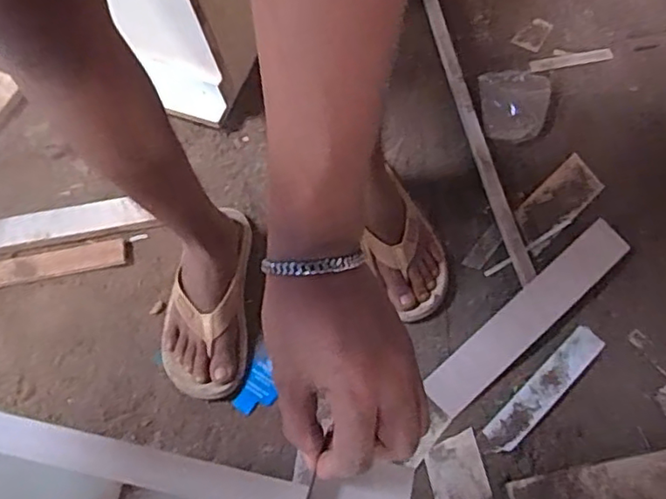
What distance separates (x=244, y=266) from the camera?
88.4 centimetres

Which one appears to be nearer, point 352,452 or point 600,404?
point 352,452

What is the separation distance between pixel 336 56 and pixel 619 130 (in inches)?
35.02

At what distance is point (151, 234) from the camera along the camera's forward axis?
933mm

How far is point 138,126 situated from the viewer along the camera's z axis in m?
0.65

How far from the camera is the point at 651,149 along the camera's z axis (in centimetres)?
98.0

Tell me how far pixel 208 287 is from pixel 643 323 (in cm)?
61.0

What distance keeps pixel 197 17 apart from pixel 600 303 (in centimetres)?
69.7

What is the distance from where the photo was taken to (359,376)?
11.93 inches

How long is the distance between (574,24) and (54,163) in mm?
973

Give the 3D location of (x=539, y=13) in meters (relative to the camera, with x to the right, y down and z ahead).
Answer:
(0.388, -0.442, 1.100)

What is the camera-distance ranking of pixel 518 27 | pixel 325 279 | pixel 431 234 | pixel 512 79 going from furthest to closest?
1. pixel 518 27
2. pixel 512 79
3. pixel 431 234
4. pixel 325 279

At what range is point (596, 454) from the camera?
0.74 metres

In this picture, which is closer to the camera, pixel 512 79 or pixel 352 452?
pixel 352 452

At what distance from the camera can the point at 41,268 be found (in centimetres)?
92.5

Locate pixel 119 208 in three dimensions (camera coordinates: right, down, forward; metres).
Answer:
(-0.335, -0.065, 0.952)

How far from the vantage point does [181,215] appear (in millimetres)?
742

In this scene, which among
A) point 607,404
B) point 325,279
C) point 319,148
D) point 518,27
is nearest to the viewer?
point 319,148

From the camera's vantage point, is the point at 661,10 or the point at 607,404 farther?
the point at 661,10

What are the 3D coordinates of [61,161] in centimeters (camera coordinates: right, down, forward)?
(-45.9, -14.8, 103.2)

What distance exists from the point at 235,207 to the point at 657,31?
80.9 centimetres

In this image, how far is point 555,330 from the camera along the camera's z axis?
0.82m

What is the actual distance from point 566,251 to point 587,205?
0.10 meters
